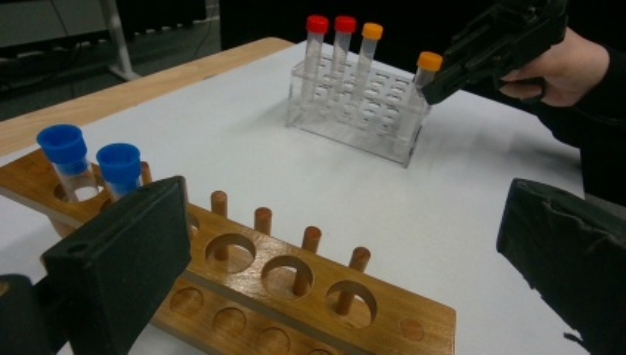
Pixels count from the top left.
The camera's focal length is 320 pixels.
How far away from the viewer does pixel column 163, row 235 sit, in cm? Just the number.
=> 7.5
What's the range from the camera to pixel column 160, row 19, in cm? Just the number.
=> 218.8
What's the camera depth reading for pixel column 78, row 105, in cm? Just the number.
=> 40.7
Between pixel column 177, row 191 and pixel column 476, row 51, how far is it, in cm? Just the number.
=> 34.7
